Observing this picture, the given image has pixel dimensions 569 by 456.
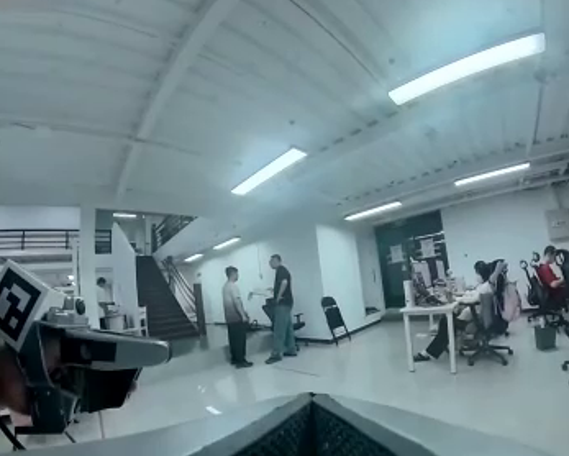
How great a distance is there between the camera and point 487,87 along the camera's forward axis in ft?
5.828

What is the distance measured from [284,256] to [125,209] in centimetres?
303.0

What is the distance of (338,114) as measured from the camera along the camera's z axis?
8.314ft

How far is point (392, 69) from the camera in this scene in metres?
1.913

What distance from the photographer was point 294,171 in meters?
3.499

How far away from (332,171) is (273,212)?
6.211 feet

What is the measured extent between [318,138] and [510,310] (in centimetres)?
293.5

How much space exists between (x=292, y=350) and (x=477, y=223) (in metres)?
4.285

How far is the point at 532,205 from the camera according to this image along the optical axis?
3.307 metres

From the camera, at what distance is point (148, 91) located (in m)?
1.973

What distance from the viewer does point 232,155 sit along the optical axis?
124.31 inches

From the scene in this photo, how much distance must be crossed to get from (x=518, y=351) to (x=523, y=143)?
3.006m

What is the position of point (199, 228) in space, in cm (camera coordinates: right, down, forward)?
(-189.0, -1.3, 548.3)

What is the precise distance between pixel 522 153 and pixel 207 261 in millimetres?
7067

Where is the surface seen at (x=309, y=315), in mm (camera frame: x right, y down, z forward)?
(462, 1693, 4574)

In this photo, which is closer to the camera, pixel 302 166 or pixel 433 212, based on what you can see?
pixel 302 166

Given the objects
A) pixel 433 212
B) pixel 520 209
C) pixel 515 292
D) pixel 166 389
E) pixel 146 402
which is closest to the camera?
pixel 515 292

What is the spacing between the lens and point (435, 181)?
3.834 metres

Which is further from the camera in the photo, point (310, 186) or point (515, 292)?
point (310, 186)

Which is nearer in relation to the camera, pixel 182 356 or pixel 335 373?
pixel 335 373

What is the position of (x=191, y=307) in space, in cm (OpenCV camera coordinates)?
(-235.2, 189.3, 579.7)

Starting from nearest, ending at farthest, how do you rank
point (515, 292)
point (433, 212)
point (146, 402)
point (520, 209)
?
point (515, 292) → point (146, 402) → point (520, 209) → point (433, 212)

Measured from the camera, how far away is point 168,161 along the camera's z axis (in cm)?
309.3
